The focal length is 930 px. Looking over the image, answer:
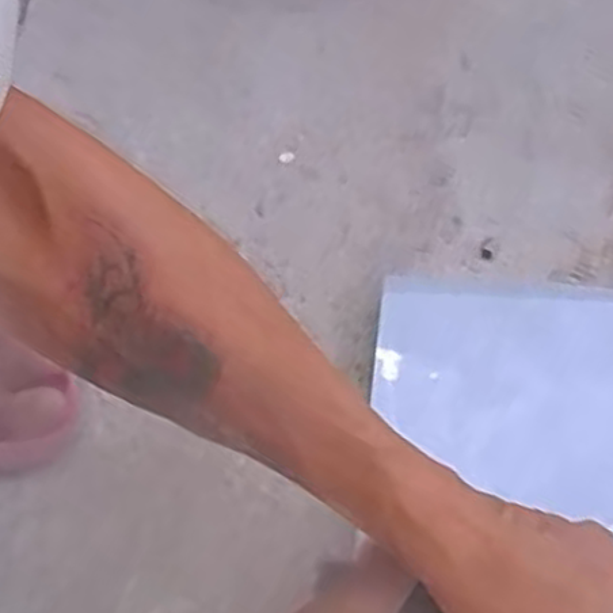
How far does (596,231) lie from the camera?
2.192 ft

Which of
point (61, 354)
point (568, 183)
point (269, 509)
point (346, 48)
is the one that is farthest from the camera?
point (346, 48)

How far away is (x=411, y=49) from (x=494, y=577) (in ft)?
1.841

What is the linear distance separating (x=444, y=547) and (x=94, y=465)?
0.273 metres

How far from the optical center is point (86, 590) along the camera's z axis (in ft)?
1.658

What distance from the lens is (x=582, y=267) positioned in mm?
648

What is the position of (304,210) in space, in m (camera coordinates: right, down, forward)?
(-0.001, -0.072, 0.695)

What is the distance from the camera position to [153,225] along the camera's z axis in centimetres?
32.8

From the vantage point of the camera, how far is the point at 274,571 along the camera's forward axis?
0.515 m

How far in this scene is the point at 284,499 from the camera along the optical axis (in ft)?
1.771

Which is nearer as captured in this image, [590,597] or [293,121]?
[590,597]

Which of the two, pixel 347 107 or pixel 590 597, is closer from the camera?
pixel 590 597

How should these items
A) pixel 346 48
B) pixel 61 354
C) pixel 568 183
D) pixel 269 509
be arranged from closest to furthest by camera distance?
1. pixel 61 354
2. pixel 269 509
3. pixel 568 183
4. pixel 346 48

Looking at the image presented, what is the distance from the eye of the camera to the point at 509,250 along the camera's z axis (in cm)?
66.0

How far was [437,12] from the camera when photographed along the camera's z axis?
849mm

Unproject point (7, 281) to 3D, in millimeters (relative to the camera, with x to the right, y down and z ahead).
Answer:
(-103, -9, 321)

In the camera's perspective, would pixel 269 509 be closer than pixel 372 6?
Yes

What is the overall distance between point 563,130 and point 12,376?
46.4 cm

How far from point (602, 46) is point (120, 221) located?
0.616 meters

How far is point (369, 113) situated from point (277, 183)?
106 mm

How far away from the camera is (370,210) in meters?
0.691

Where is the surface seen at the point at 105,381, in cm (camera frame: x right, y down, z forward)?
(-7.4, 2.8, 34.3)

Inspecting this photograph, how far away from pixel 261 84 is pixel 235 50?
58mm
